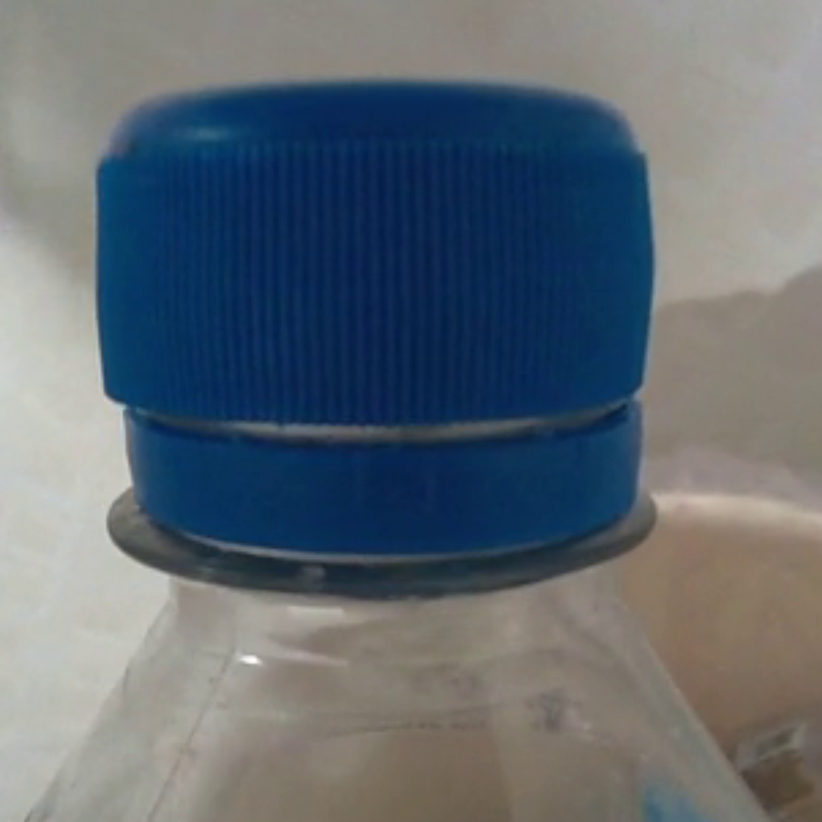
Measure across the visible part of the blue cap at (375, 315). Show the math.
Actual span ≈ 3.4 cm
Opposite edges: (375, 83), (375, 553)
Span in pixels = 553 - 83 = 470 px
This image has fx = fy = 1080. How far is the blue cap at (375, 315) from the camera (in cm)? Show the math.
Distance = focal length · actual span / span in pixels = 1080 · 3.4 / 470 = 7.8 cm
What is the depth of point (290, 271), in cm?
7.7
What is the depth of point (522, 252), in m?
0.079
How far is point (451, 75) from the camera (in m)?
0.384
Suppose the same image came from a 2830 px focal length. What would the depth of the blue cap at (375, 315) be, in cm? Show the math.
Distance = focal length · actual span / span in pixels = 2830 · 3.4 / 470 = 20.5 cm
